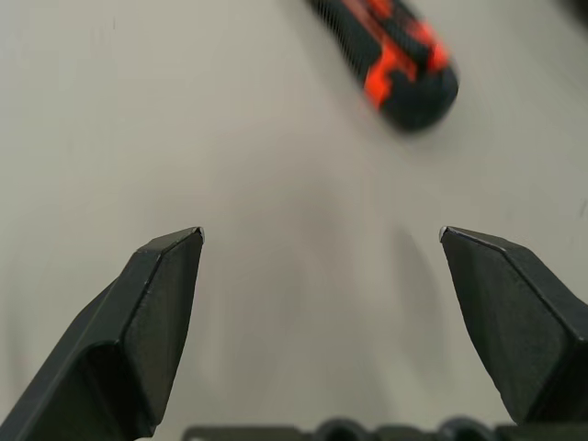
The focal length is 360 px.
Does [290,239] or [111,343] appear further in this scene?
[290,239]

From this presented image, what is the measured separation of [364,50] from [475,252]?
0.333ft

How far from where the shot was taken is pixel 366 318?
0.12 m

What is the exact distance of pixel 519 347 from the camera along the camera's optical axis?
0.07 meters

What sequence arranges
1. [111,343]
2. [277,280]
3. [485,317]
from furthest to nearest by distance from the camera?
[277,280]
[485,317]
[111,343]

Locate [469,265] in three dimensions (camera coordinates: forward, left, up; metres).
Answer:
(0.089, -0.043, -0.010)

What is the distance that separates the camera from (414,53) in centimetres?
14.0

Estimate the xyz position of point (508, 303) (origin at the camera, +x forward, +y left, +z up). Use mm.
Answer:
(72, -43, -16)

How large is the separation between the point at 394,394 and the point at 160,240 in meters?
0.09

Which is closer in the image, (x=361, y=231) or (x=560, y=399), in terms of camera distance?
(x=560, y=399)

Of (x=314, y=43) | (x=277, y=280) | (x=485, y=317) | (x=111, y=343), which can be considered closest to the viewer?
(x=111, y=343)

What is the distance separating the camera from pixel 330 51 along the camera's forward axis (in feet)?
0.51

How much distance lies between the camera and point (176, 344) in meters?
0.08

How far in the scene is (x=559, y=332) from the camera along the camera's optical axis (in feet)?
0.20

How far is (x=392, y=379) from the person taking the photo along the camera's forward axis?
0.12 m

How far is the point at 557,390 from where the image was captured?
0.06 metres

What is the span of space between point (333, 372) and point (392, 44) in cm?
12.6

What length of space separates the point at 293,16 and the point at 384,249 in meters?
0.11

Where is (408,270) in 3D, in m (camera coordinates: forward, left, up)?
(0.128, -0.040, -0.017)

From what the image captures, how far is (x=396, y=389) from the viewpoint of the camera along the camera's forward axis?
11.5cm

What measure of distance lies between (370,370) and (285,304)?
0.04 meters

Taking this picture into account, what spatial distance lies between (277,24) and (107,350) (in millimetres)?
152

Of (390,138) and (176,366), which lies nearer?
(176,366)
